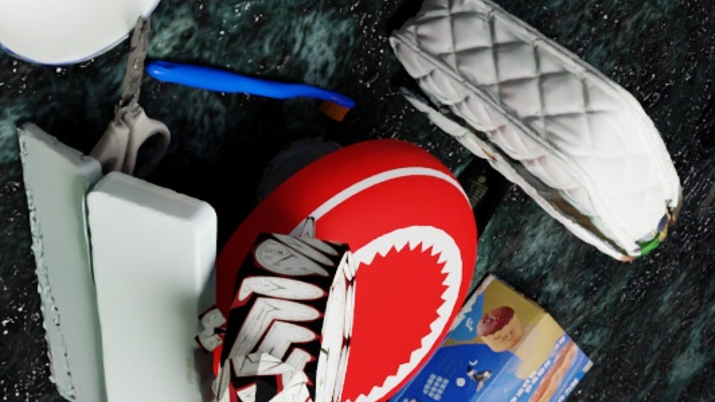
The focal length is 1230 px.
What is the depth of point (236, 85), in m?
0.732
